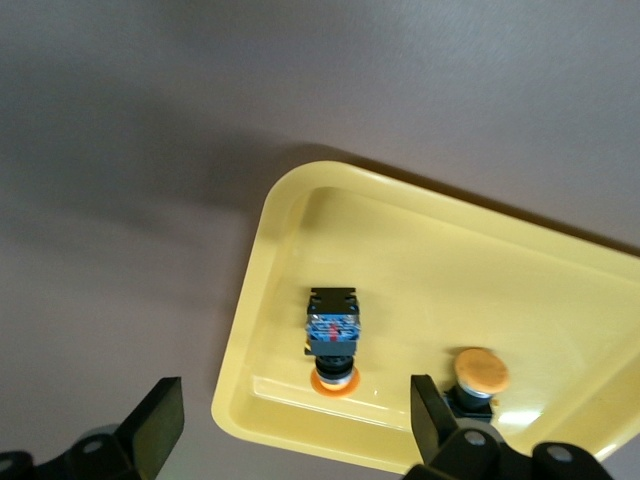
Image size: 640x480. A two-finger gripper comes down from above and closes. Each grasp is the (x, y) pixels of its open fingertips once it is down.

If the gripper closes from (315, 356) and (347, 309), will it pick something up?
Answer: No

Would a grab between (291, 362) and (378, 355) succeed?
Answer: Yes

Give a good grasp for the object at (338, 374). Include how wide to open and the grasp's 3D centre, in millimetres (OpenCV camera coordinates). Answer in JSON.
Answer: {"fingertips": [[292, 334], [369, 334]], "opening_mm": 58, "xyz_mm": [6, 70, 291]}

